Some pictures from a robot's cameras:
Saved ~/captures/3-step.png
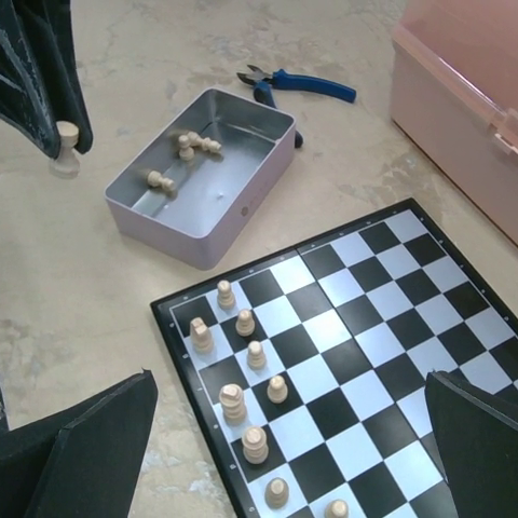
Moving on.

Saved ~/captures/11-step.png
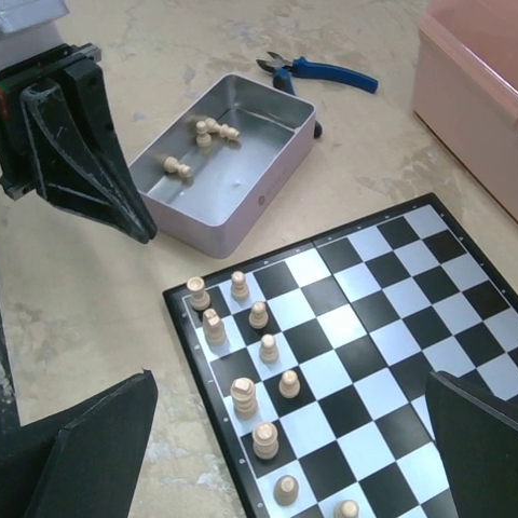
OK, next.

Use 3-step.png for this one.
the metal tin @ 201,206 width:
13.2 centimetres.
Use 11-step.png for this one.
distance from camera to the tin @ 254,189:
43.2 centimetres.
